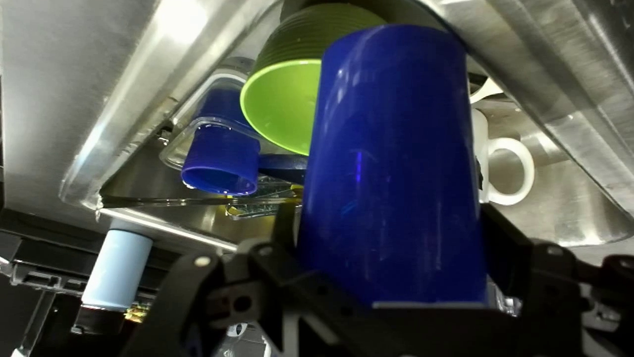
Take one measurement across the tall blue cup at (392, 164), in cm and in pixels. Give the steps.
Actual size ≈ 6.3 cm
Edge pixels: (307, 165), (473, 164)
Size in the image = √((473 - 307)² + (165 - 164)²) = 166 px
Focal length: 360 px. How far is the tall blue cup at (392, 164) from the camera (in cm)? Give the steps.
Distance = focal length · actual size / size in the image = 360 · 6.3 / 166 = 13.7 cm
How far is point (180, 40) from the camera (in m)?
0.17
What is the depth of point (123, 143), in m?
0.27
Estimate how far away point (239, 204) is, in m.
0.48
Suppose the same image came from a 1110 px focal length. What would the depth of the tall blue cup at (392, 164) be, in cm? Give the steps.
Distance = focal length · actual size / size in the image = 1110 · 6.3 / 166 = 42.1 cm
